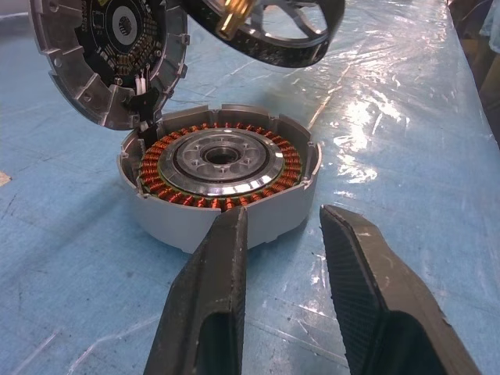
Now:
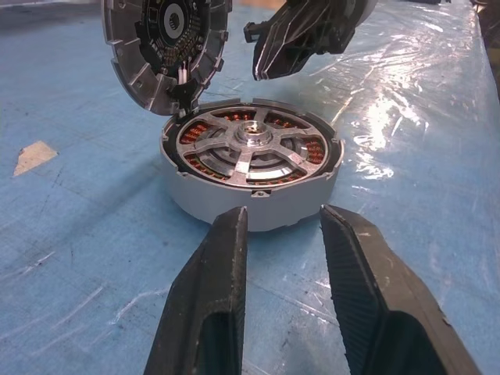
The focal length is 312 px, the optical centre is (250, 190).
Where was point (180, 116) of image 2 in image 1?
[142, 129]
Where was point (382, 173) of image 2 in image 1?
[365, 175]
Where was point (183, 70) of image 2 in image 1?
[142, 79]
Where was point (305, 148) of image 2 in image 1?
[281, 155]
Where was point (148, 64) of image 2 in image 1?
[96, 74]
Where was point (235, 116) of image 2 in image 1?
[204, 125]
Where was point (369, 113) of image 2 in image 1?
[348, 112]
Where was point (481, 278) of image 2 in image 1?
[478, 285]
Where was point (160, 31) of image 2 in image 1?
[109, 37]
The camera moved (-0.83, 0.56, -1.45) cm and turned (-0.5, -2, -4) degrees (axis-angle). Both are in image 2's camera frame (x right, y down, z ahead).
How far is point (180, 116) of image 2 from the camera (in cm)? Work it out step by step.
In image 1: (142, 129)
Lens distortion: small
With the camera's turn undone = (142, 129) rotated by (0.5, 2, 4) degrees = (158, 120)
Parallax in x = 158 - 180 = -22 px
Pixels from centre = 158 - 250 = -92 px
Depth = (focal length * move right - pixels from centre * move ahead) / parallax = (312 * (-0.83) - (-92) * (-1.45)) / (-22) = (-258.96 - 133.4) / (-22) = -392.36 / (-22) = 17.8 cm
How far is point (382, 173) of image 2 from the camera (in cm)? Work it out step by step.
In image 1: (365, 175)
Lens distortion: small
With the camera's turn undone = (365, 175) rotated by (0.5, 2, 4) degrees = (378, 181)
Parallax in y = 181 - 173 = 8 px, too small to triangulate
Depth ~ 20.5 cm
